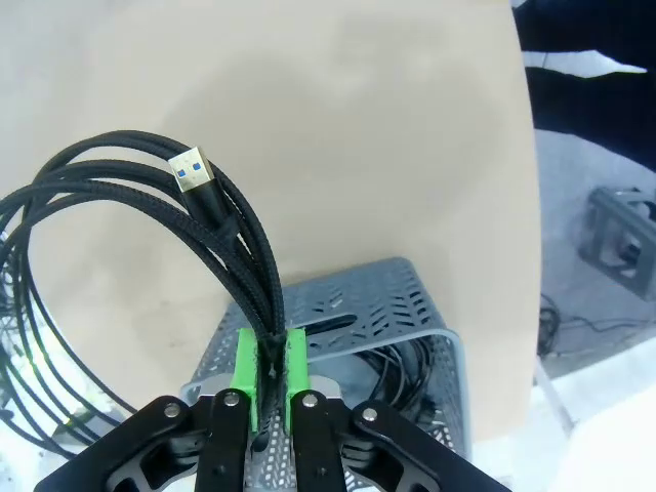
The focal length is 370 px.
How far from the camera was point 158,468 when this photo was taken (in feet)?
0.28

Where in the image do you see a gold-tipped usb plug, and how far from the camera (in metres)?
(193, 172), 0.114 metres

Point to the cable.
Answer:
(134,205)

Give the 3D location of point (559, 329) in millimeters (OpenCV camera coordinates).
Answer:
(1066, 341, 1475)

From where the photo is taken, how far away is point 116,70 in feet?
0.89

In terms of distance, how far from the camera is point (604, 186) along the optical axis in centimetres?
117.0

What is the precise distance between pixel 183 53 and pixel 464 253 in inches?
12.60

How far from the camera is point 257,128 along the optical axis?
0.985ft

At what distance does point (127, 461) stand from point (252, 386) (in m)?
0.04

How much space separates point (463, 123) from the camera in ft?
0.97

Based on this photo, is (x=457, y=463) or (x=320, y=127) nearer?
(x=457, y=463)

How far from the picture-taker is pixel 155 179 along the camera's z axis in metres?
0.12

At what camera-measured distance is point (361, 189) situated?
32.5 centimetres

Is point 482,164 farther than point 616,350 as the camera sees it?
No

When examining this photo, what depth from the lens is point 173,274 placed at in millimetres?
365

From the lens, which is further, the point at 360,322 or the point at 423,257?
the point at 423,257

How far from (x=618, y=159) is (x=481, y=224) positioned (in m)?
1.31

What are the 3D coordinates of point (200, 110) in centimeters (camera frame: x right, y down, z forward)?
(-11.0, -12.5, 29.2)

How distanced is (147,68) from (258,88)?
0.346 feet
